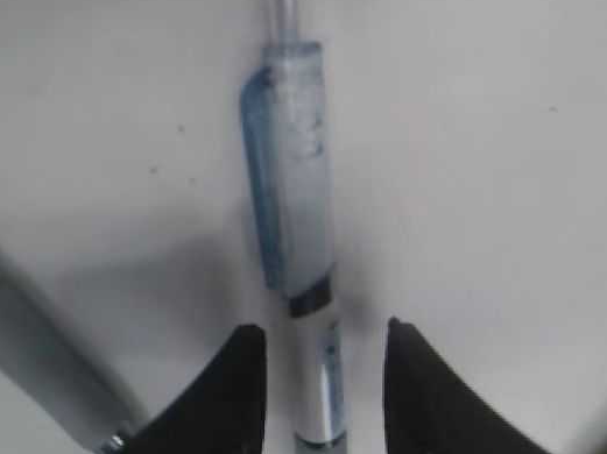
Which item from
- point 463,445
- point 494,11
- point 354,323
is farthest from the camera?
point 354,323

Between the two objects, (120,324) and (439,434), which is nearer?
(439,434)

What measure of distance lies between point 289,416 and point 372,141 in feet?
0.218

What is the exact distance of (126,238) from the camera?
0.115m

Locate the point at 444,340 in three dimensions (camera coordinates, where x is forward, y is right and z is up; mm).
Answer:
(130, 32, -26)

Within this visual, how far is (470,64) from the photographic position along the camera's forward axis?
107 mm

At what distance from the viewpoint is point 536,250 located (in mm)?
123

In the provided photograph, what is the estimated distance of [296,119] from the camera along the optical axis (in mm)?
101

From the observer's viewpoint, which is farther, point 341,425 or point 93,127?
point 341,425

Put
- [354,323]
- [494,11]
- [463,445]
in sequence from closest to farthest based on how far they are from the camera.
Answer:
1. [463,445]
2. [494,11]
3. [354,323]

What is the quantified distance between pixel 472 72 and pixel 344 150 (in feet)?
0.092

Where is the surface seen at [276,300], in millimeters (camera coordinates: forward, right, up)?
(118, -5, -15)

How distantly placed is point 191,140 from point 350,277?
43mm

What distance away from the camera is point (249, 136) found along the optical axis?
104mm

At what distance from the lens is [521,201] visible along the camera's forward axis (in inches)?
4.65

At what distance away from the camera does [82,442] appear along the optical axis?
123 mm

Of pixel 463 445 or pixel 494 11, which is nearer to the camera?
pixel 463 445

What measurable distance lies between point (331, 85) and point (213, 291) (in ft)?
0.160

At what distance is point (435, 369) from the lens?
0.097 metres

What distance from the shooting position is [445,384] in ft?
0.303

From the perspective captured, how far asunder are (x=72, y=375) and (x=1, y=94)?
5.7 cm

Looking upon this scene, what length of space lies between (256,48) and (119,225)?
4.4 centimetres

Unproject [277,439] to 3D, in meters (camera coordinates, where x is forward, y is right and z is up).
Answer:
(0.137, -0.006, -0.050)
